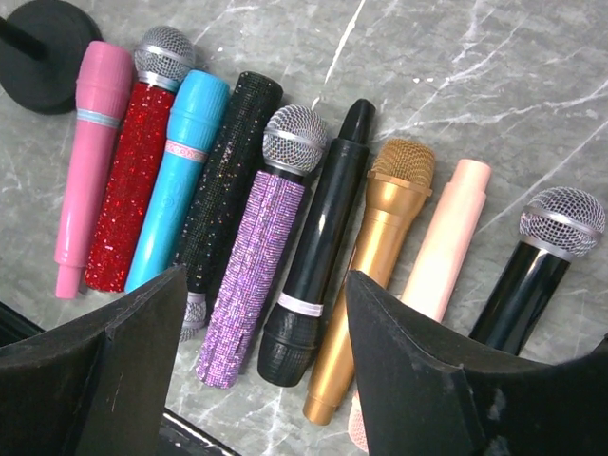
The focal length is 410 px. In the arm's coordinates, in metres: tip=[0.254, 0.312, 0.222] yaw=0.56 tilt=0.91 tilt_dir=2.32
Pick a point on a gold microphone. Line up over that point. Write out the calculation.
Gold microphone: at (399, 175)
Where the gripper would land: (329, 254)
Error right in the image ≈ 0.053 m
Error up in the image ≈ 0.058 m
Image right, in the arm's axes = (cos(yaw), sin(yaw)) = (cos(0.56), sin(0.56)) = (0.847, 0.531)
Image up, in the arm's axes = (-sin(yaw), cos(yaw)) = (-0.531, 0.847)
Move = error right × image right + error up × image up = 0.053 × (0.847, 0.531) + 0.058 × (-0.531, 0.847) = (0.014, 0.077) m
Target = tip + move = (0.254, 0.312) + (0.014, 0.077) = (0.268, 0.389) m
Length of the move = √(0.014² + 0.077²) = 0.078 m
Lined up before the move (within 0.02 m)? 0.078 ≥ 0.02, so no
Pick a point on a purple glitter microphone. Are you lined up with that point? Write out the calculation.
Purple glitter microphone: at (296, 140)
Where the gripper would land: (329, 254)
Error right in the image ≈ -0.021 m
Error up in the image ≈ 0.087 m
Image right, in the arm's axes = (cos(yaw), sin(yaw)) = (cos(0.56), sin(0.56)) = (0.847, 0.531)
Image up, in the arm's axes = (-sin(yaw), cos(yaw)) = (-0.531, 0.847)
Move = error right × image right + error up × image up = -0.021 × (0.847, 0.531) + 0.087 × (-0.531, 0.847) = (-0.064, 0.063) m
Target = tip + move = (0.254, 0.312) + (-0.064, 0.063) = (0.190, 0.375) m
Length of the move = √((-0.064)² + 0.063²) = 0.090 m
Lined up (within 0.02 m)? 0.090 ≥ 0.02, so no
